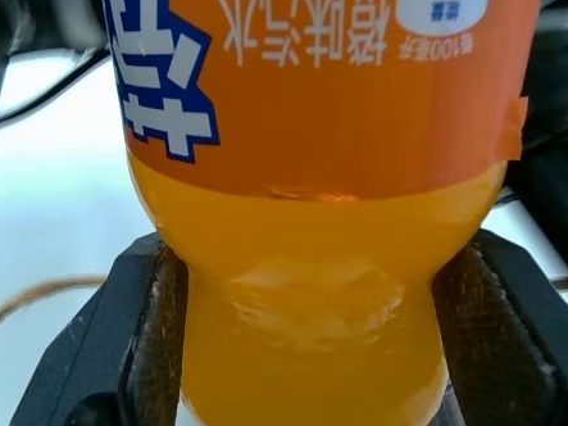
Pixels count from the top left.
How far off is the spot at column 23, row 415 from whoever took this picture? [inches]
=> About 2.3 inches
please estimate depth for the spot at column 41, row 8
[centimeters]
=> About 20.1 centimeters
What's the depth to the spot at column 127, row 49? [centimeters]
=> About 6.2 centimeters
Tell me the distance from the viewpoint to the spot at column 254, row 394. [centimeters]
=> About 9.1 centimeters
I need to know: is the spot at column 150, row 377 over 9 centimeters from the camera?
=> No
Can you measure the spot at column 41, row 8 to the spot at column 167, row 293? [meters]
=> About 0.177 meters
